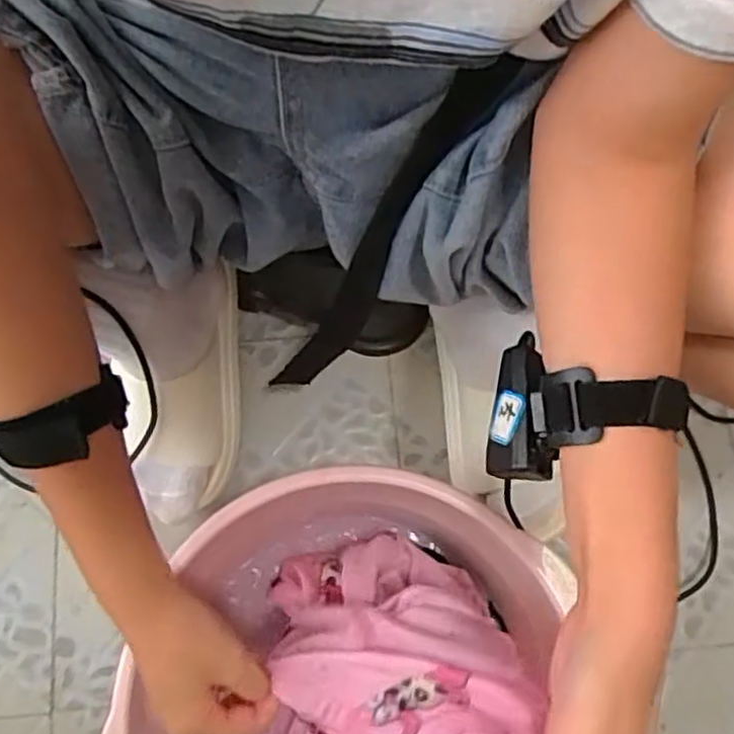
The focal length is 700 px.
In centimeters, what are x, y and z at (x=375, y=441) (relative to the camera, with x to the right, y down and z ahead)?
(0.7, 6.7, 63.4)

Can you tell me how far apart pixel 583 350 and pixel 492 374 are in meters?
0.23

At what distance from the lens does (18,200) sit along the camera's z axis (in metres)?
0.30

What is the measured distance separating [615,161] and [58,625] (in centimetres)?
54.5

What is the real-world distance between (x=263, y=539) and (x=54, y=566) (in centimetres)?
18.8

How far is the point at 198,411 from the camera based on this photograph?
0.56m

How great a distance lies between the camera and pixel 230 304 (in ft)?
1.93

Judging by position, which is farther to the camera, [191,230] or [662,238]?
[191,230]

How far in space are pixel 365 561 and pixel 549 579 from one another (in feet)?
0.42

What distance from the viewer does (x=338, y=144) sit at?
35.8 centimetres

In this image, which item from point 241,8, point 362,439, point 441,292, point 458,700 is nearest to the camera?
point 241,8

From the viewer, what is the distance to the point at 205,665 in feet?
1.27

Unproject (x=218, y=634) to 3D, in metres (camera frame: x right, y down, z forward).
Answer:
(-0.083, 0.148, 0.391)

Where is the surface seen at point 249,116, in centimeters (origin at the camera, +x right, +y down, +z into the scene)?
(-6.0, -12.7, 35.4)

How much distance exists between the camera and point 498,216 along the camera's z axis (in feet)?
1.31

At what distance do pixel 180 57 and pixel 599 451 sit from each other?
279mm

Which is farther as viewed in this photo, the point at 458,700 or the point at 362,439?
the point at 362,439

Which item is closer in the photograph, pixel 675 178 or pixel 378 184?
pixel 675 178

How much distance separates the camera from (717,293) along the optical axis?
1.103ft

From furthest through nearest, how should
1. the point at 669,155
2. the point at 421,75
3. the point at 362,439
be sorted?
the point at 362,439
the point at 421,75
the point at 669,155

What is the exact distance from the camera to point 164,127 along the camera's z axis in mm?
358

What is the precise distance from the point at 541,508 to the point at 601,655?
0.929ft

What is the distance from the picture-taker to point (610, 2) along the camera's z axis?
25.9 centimetres
